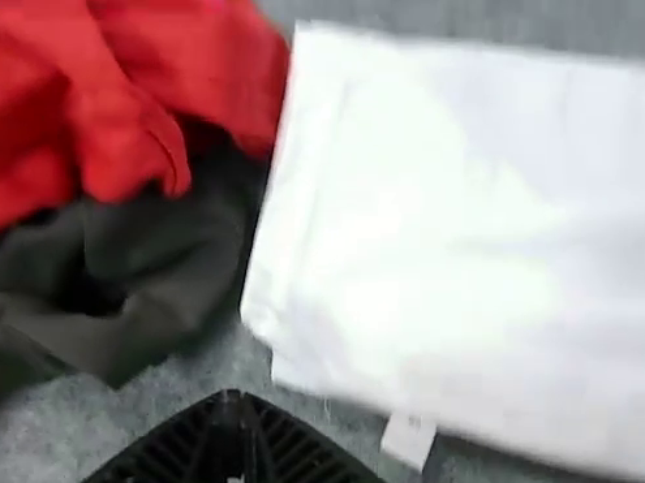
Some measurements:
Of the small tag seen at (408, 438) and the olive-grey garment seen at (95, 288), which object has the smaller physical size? The small tag
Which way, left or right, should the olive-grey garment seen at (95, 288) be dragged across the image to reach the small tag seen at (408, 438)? Right
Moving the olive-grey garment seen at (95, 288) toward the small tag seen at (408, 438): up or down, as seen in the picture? Down
